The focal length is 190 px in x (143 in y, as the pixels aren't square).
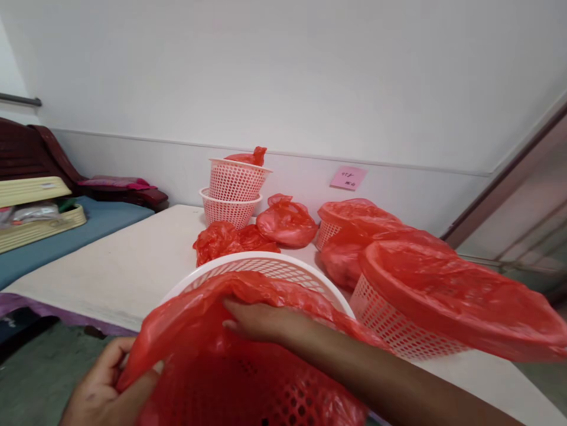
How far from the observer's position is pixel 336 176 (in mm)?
1076

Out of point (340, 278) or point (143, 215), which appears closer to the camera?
point (340, 278)

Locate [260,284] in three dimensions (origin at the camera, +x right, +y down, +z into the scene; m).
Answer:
(-0.035, 0.143, 0.279)

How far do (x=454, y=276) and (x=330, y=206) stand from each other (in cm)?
46.4

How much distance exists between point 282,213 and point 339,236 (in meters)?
0.261

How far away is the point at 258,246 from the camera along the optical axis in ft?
2.549

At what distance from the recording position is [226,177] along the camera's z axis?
72.0 cm

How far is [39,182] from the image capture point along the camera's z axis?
52.5 cm

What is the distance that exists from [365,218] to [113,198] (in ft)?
4.366

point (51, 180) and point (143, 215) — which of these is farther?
point (143, 215)

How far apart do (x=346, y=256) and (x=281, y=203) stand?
1.162 feet

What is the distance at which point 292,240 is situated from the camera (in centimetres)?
78.2

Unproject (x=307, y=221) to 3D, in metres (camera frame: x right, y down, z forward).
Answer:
(0.099, 0.049, 0.875)

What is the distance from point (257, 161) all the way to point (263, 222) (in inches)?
14.34

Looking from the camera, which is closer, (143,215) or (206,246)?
(206,246)

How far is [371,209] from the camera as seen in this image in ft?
3.091

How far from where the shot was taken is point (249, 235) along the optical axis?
83.2 centimetres

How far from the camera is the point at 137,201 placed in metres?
0.972

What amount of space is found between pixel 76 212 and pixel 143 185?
1.312 ft

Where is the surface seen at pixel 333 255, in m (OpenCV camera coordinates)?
(0.170, 0.199, 0.715)

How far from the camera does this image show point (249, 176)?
72.5 centimetres
